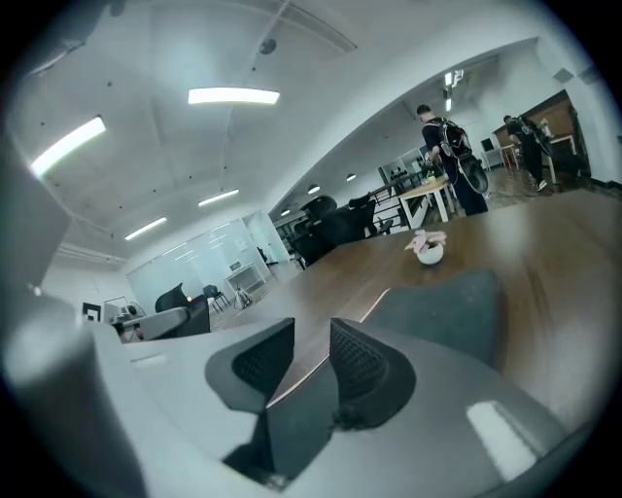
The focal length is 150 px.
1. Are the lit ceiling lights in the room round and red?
No, the big lit ones overhead are long and white.
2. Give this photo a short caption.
Gripper at a wooden table in a bright workspace
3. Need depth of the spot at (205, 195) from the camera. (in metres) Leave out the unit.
4.035
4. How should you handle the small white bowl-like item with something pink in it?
Grip it gently and keep it upright
